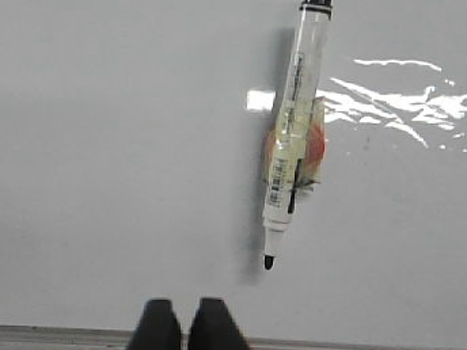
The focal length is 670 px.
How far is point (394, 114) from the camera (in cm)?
34.5
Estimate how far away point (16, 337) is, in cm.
35.3
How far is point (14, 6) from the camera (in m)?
0.347
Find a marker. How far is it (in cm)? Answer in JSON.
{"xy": [315, 8], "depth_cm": 32.2}
